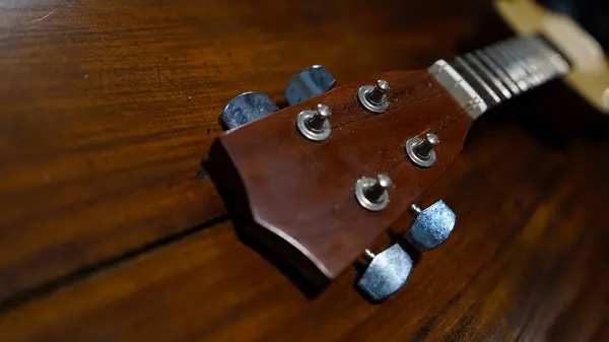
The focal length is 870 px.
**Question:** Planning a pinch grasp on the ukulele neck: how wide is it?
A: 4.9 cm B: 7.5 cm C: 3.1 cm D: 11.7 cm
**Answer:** C

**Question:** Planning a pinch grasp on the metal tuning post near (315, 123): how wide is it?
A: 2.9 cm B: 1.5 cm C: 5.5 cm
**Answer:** B

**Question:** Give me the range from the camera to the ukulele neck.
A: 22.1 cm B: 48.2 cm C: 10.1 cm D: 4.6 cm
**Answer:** B

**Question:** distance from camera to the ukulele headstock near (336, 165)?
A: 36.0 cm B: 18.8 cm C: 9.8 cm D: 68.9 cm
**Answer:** A

